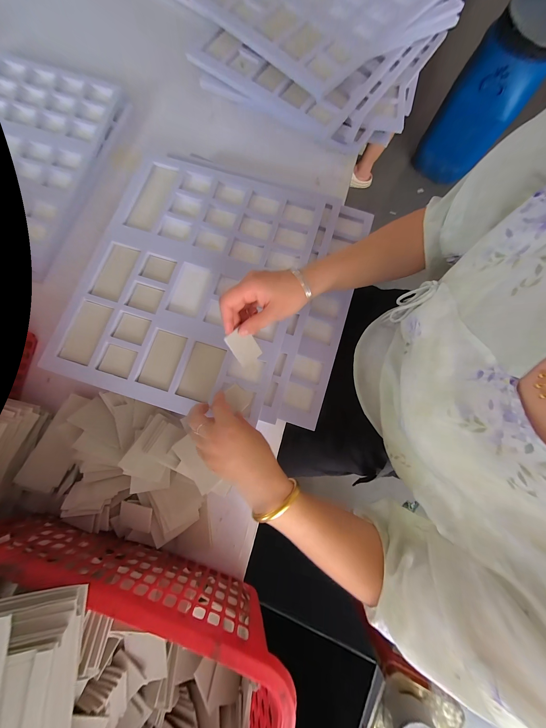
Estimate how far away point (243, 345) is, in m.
0.328
